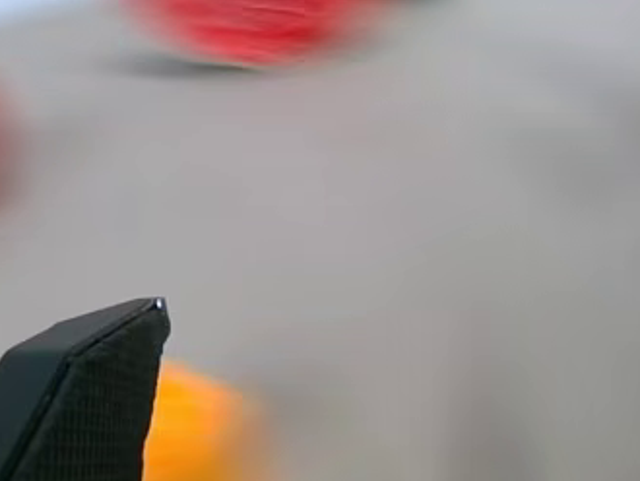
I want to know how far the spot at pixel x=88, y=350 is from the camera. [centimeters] 7.8 cm
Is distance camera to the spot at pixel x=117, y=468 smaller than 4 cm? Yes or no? no
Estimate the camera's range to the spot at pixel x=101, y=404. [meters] 0.079 m
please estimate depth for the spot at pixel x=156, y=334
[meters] 0.101 m
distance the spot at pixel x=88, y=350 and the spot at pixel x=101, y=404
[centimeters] 0.6 cm
